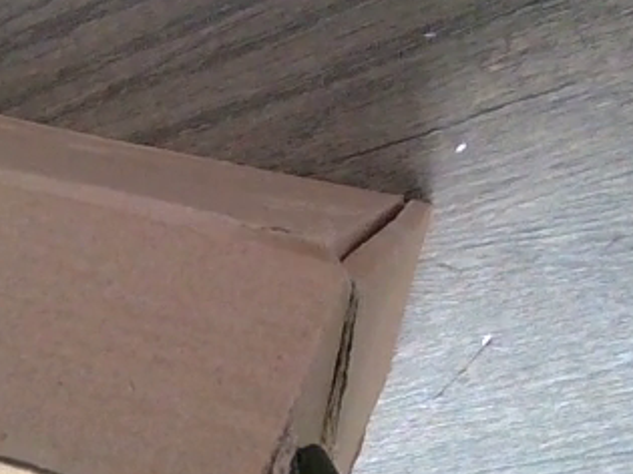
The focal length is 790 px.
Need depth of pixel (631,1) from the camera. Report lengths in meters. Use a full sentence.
Pixel (631,1) sits 0.177 meters from the camera.
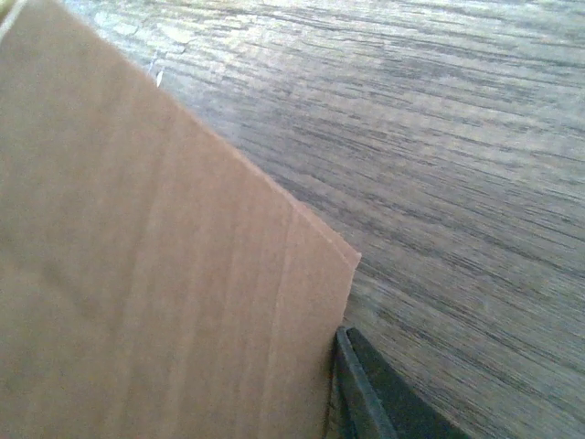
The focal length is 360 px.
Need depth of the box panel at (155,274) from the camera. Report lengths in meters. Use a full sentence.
The box panel at (155,274) sits 0.054 meters from the camera.
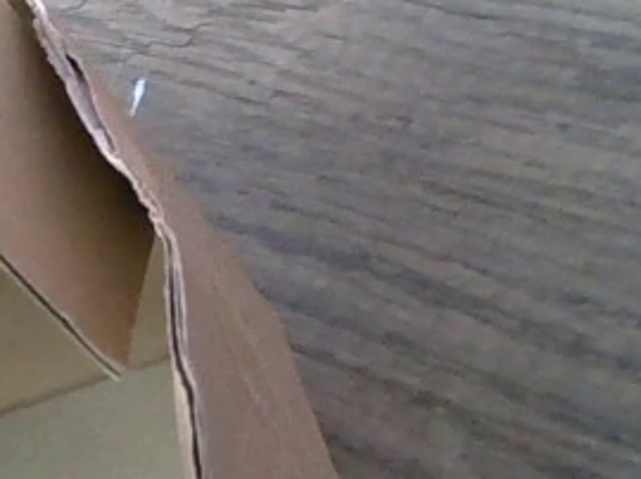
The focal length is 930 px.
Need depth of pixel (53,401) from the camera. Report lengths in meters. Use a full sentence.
Pixel (53,401) sits 0.215 meters from the camera.
